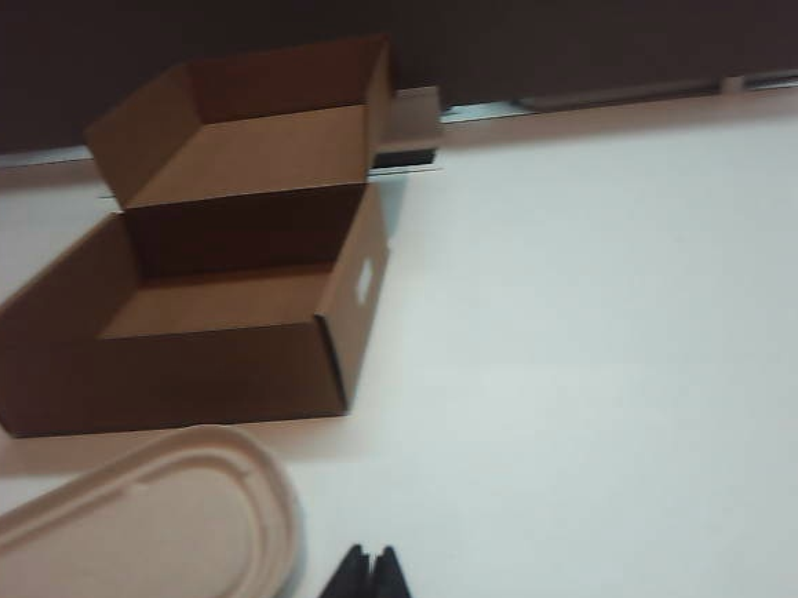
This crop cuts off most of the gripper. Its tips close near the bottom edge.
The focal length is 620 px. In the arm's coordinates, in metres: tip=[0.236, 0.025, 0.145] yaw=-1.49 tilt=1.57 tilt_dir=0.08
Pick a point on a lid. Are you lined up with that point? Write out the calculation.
Lid: pixel (144, 561)
Going straight down, the gripper lands: below the image
Error right in the image ≈ -0.138 m
Error up in the image ≈ 0.117 m
Image right, in the arm's axes = (cos(yaw), sin(yaw)) = (cos(-1.49), sin(-1.49)) = (0.081, -0.997)
Image up, in the arm's axes = (-sin(yaw), cos(yaw)) = (0.997, 0.081)
Move = error right × image right + error up × image up = -0.138 × (0.081, -0.997) + 0.117 × (0.997, 0.081) = (0.105, 0.147) m
Goal = tip + move = (0.236, 0.025) + (0.105, 0.147) = (0.341, 0.172) m
Length of the move = √(0.105² + 0.147²) = 0.181 m
Lined up (within 0.02 m)? 0.181 ≥ 0.02, so no
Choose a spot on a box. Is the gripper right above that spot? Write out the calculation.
Box: pixel (218, 302)
Going straight down, the gripper lands: below the image
Error right in the image ≈ -0.173 m
Error up in the image ≈ 0.338 m
Image right, in the arm's axes = (cos(yaw), sin(yaw)) = (cos(-1.49), sin(-1.49)) = (0.081, -0.997)
Image up, in the arm's axes = (-sin(yaw), cos(yaw)) = (0.997, 0.081)
Move = error right × image right + error up × image up = -0.173 × (0.081, -0.997) + 0.338 × (0.997, 0.081) = (0.323, 0.200) m
Goal = tip + move = (0.236, 0.025) + (0.323, 0.200) = (0.559, 0.225) m
Length of the move = √(0.323² + 0.200²) = 0.380 m
Lined up (within 0.02 m)? 0.380 ≥ 0.02, so no
